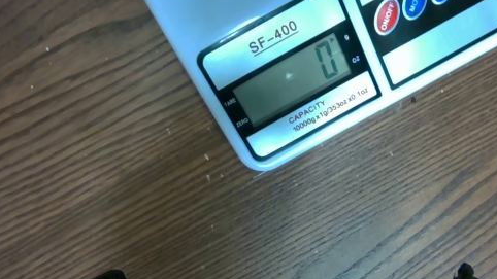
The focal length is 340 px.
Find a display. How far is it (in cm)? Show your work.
Pixel: (290, 81)
Edge pixels: (244, 108), (342, 52)
Apparent span = sqrt((342 - 244)^2 + (108 - 52)^2) = 113 px
True span: about 5.1 cm
Distance = focal length * true span / apparent span = 340 * 5.1 / 113 = 15.3 cm
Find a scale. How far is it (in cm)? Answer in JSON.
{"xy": [304, 56], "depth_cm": 14.8}
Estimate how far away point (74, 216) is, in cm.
17.1
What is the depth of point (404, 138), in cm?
18.1
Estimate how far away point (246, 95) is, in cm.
14.9
